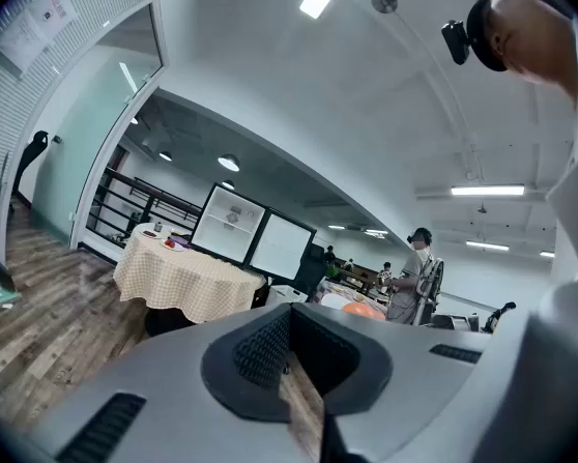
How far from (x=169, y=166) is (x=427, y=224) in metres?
8.309

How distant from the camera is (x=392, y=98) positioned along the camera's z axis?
1504 millimetres

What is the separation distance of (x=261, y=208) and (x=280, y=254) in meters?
0.327

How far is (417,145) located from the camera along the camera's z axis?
78.28 inches

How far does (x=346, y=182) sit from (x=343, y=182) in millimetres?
65

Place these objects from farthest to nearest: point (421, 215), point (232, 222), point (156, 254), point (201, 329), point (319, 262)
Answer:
point (421, 215), point (319, 262), point (232, 222), point (156, 254), point (201, 329)

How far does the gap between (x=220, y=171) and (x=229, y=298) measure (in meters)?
5.106

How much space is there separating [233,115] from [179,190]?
4.400m

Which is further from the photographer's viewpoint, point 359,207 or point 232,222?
point 359,207

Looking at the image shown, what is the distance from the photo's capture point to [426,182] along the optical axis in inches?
104.37

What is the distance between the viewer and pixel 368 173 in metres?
2.394

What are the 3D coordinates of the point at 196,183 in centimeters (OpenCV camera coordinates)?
(-318.6, -162.0, 480.3)

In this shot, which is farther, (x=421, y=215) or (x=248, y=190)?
(x=248, y=190)

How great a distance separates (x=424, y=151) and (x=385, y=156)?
28.05 inches

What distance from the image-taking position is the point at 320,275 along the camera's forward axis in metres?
1.485

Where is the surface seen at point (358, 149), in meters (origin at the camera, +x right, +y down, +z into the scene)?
(1.159, -1.361, 2.278)

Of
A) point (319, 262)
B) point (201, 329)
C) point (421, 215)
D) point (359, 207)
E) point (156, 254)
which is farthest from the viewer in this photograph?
point (421, 215)

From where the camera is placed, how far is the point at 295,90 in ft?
5.760

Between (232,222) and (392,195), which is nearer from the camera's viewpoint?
(232,222)

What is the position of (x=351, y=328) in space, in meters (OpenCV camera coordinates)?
(0.031, 0.049, 0.068)

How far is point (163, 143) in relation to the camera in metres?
3.977

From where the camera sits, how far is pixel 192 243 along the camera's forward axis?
0.892 meters

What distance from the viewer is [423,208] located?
3272mm
